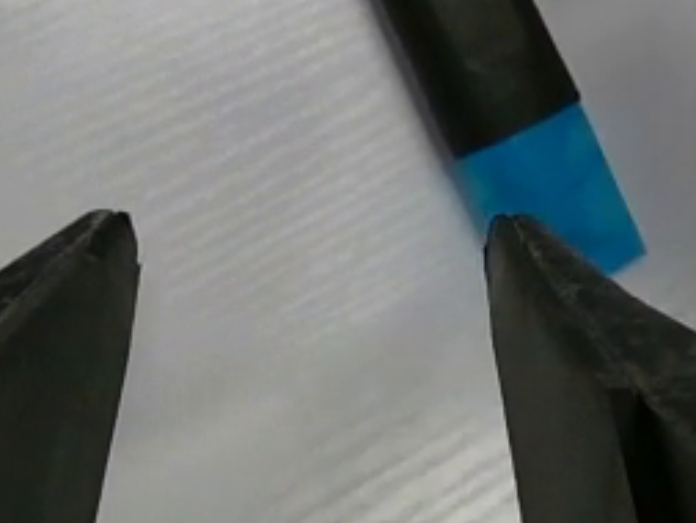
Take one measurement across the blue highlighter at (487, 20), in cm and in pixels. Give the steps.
Real span ≈ 2.6 cm
Edges: (405, 58), (532, 0)
Span in the image = sqrt((532 - 405)^2 + (58 - 0)^2) = 140 px
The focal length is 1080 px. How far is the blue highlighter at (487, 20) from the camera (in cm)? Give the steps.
Distance = focal length * real span / span in the image = 1080 * 2.6 / 140 = 20.1 cm
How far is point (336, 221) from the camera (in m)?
0.205
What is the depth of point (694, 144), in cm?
22.2
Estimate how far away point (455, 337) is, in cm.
20.8
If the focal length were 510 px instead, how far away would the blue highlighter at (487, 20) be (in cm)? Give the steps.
Distance = focal length * real span / span in the image = 510 * 2.6 / 140 = 9.5 cm
